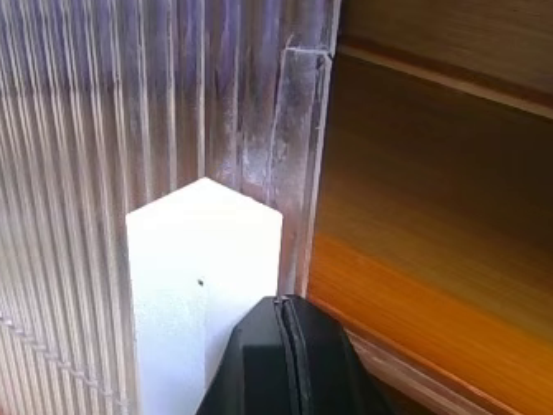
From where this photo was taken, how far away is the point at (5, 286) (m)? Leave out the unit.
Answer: 0.186
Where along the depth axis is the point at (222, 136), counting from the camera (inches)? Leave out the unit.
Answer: 4.1
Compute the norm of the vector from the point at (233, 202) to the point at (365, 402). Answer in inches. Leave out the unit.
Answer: 1.4
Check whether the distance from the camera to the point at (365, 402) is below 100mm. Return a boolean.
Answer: true
